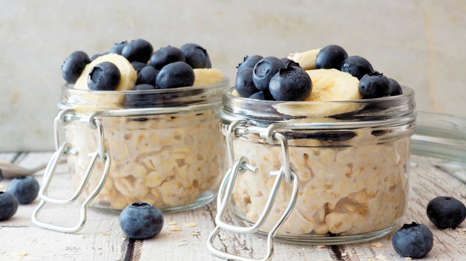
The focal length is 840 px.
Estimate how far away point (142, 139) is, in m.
0.400
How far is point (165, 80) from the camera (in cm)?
39.7
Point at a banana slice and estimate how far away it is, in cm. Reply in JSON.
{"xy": [325, 94], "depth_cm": 34.9}
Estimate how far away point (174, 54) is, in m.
0.410
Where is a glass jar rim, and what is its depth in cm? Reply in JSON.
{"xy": [319, 109], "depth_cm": 33.5}
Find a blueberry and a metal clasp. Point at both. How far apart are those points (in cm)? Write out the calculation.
Blueberry: pixel (141, 221), depth ≈ 36.6 cm
Metal clasp: pixel (52, 168), depth ≈ 39.8 cm
Offset in the image plane ≈ 5.0 cm
Depth offset = 39.8 − 36.6 = 3.2 cm
Total distance = √(offset in the image plane² + depth offset²) = √(5.0² + 3.2²) = 5.9 cm
